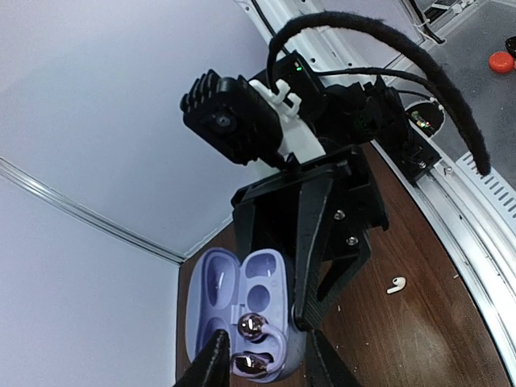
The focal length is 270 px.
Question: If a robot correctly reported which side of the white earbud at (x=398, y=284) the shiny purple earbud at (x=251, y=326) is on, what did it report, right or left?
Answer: Left

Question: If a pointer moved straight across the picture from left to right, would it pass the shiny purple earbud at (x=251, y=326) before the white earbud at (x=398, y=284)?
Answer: Yes

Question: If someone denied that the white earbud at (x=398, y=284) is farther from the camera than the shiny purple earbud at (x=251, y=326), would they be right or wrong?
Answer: Wrong

